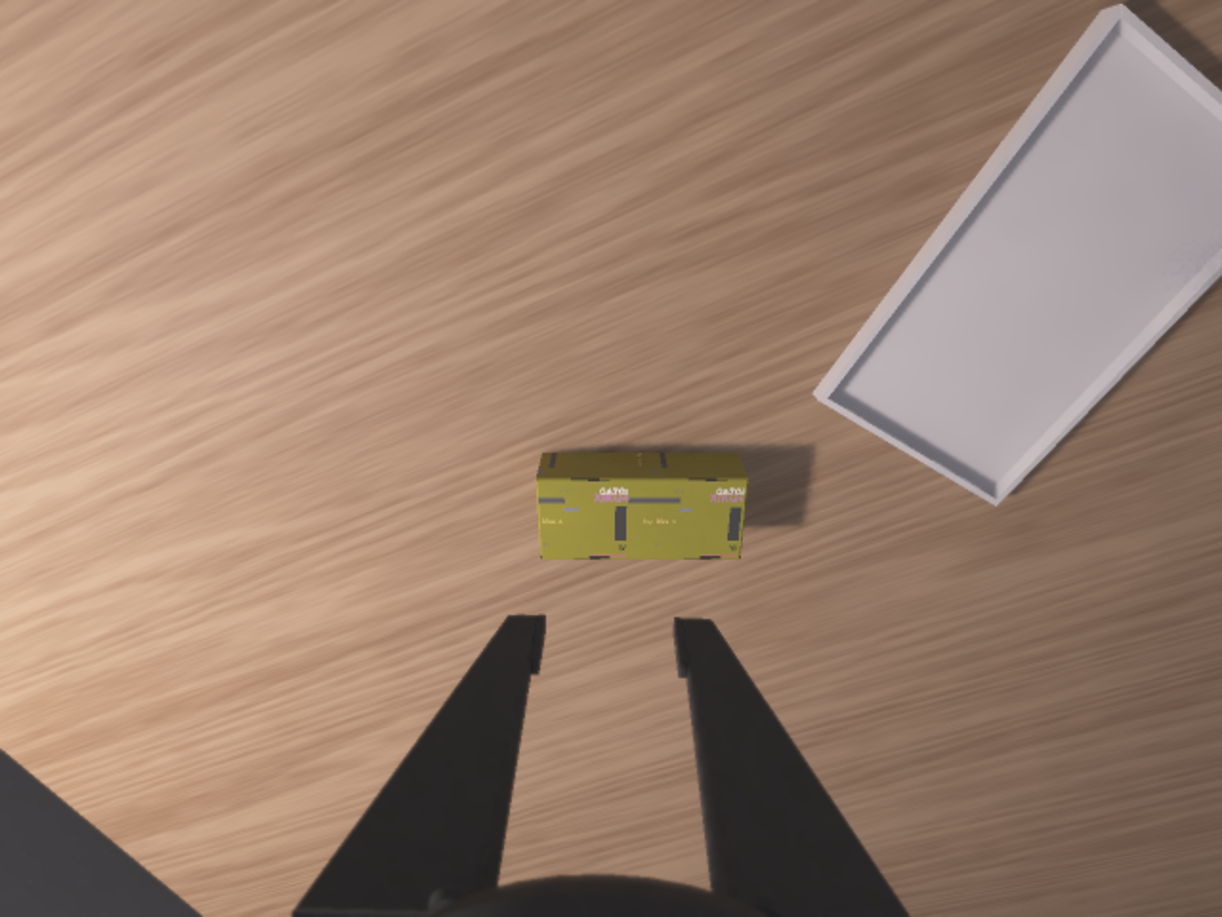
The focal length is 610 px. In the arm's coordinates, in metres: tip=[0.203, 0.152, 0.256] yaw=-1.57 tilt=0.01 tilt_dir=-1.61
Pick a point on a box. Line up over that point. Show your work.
Box: pixel (640, 505)
Spot straight below the gripper: (611, 380)
Offset right in the image ~ 0.015 m
Offset up in the image ~ -0.053 m
Image right, in the arm's axes = (cos(yaw), sin(yaw)) = (cos(-1.57), sin(-1.57)) = (0.001, -1.000)
Image up, in the arm's axes = (-sin(yaw), cos(yaw)) = (1.000, 0.001)
Move = offset right * image right + offset up * image up = 0.015 * (0.001, -1.000) + (-0.053) * (1.000, 0.001) = (-0.053, -0.015) m
New position = tip + move = (0.203, 0.152) + (-0.053, -0.015) = (0.150, 0.137) m
Length of the move = sqrt((-0.053)**2 + (-0.015)**2) = 0.055 m
Lined up before moving (within 0.02 m)? 0.055 >= 0.02, so no
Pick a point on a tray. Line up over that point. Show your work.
Tray: pixel (1049, 266)
Spot straight below the gripper: (611, 380)
Offset right in the image ~ 0.197 m
Offset up in the image ~ 0.060 m
Image right, in the arm's axes = (cos(yaw), sin(yaw)) = (cos(-1.57), sin(-1.57)) = (0.001, -1.000)
Image up, in the arm's axes = (-sin(yaw), cos(yaw)) = (1.000, 0.001)
Move = offset right * image right + offset up * image up = 0.197 * (0.001, -1.000) + 0.060 * (1.000, 0.001) = (0.060, -0.197) m
New position = tip + move = (0.203, 0.152) + (0.060, -0.197) = (0.263, -0.045) m
Length of the move = sqrt(0.060**2 + (-0.197)**2) = 0.206 m
Lined up before moving (within 0.02 m)? 0.206 >= 0.02, so no
